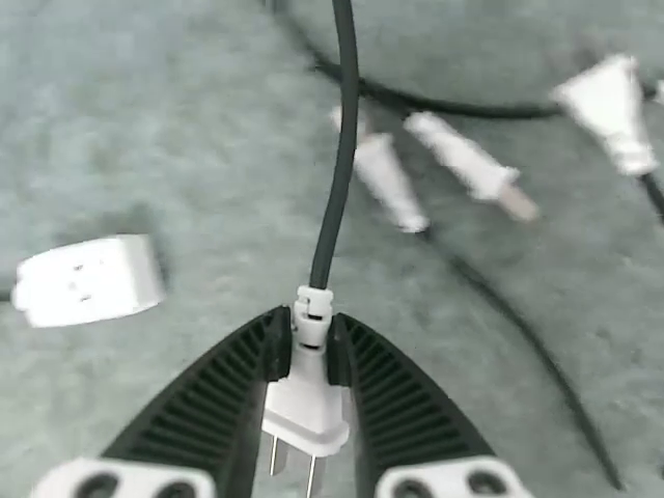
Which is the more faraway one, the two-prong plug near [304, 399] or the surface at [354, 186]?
the surface at [354, 186]
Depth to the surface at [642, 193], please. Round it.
about 18 cm
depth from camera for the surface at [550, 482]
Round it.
about 19 cm
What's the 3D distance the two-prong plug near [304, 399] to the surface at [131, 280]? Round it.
about 9 cm
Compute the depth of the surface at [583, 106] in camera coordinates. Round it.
about 16 cm
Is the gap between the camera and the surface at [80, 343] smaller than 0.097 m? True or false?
false
